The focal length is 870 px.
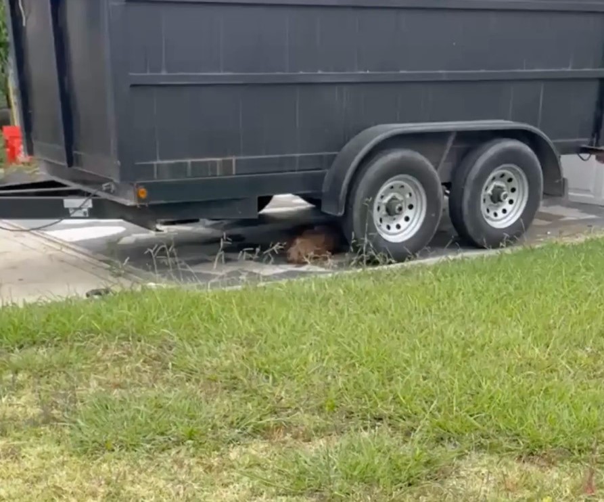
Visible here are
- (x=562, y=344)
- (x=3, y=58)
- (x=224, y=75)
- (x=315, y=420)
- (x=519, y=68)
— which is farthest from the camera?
(x=3, y=58)

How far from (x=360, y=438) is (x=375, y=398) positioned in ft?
1.21

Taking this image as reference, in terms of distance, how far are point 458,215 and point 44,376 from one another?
3899 mm

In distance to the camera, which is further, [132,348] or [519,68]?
[519,68]

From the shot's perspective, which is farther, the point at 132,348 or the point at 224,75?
the point at 224,75

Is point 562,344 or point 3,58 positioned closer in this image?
point 562,344

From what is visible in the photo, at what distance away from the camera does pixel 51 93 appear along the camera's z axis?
243 inches

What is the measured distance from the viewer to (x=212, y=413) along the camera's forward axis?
359 cm

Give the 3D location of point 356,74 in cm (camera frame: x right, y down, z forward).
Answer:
(39, -127, 627)

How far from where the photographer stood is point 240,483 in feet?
10.2

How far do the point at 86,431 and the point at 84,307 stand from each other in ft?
4.97

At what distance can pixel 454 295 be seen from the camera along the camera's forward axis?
16.6ft

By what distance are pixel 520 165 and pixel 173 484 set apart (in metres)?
4.84

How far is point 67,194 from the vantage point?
6.28m

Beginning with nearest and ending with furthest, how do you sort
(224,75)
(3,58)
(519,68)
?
(224,75)
(519,68)
(3,58)

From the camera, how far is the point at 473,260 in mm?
6113

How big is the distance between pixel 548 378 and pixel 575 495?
0.94 meters

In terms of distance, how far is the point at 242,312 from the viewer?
4766 mm

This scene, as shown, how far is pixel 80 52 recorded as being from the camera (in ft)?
18.8

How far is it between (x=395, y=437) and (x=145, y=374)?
4.28ft

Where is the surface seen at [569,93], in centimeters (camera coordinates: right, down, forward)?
(225, -133, 737)

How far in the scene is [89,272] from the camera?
20.7ft

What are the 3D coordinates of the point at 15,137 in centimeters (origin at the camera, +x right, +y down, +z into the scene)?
(-373, -148, 1139)
